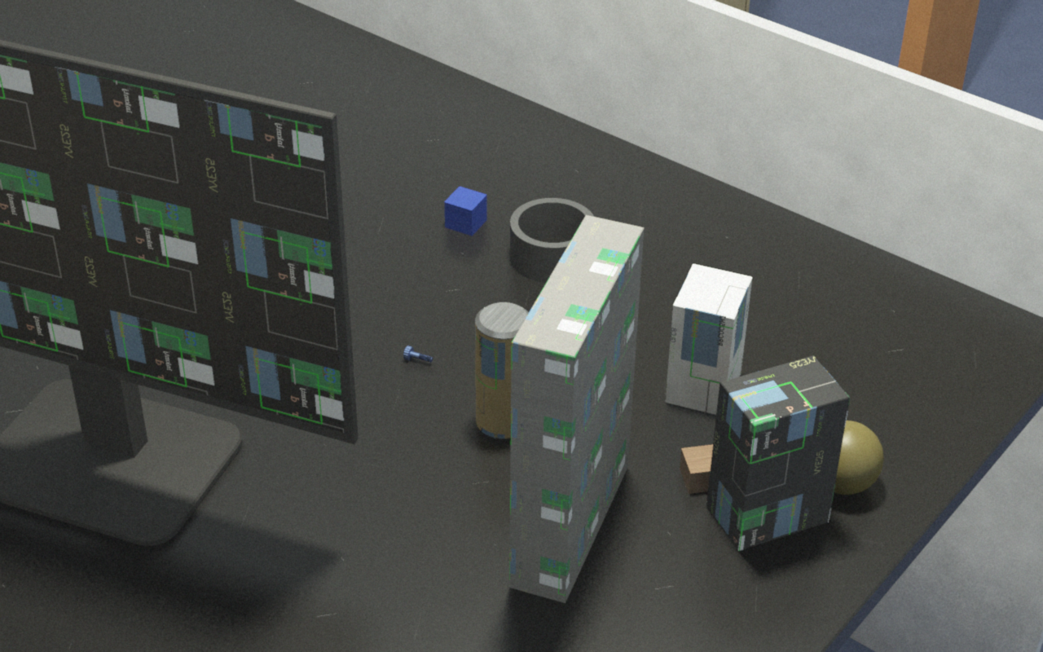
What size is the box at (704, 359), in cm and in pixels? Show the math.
Actual size ≈ 14.2 cm
Opposite edges: (698, 410), (715, 269)
Size in the image = √((715 - 698)² + (410 - 269)²) = 142 px
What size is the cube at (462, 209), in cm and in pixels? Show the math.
Actual size ≈ 4.9 cm
Opposite edges: (444, 204), (485, 217)
Size in the image = √((485 - 444)² + (217 - 204)²) = 43 px
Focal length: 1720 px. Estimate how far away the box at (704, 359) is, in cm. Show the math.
Depth = focal length × actual size / size in the image = 1720 × 14.2 / 142 = 172.0 cm
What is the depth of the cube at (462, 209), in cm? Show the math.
Depth = focal length × actual size / size in the image = 1720 × 4.9 / 43 = 196.0 cm
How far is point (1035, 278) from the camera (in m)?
1.97
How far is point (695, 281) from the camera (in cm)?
166.2
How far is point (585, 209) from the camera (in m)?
1.89
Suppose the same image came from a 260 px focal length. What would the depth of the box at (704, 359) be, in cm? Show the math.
Depth = focal length × actual size / size in the image = 260 × 14.2 / 142 = 26.0 cm
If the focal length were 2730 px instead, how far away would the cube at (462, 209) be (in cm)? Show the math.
Depth = focal length × actual size / size in the image = 2730 × 4.9 / 43 = 311.1 cm
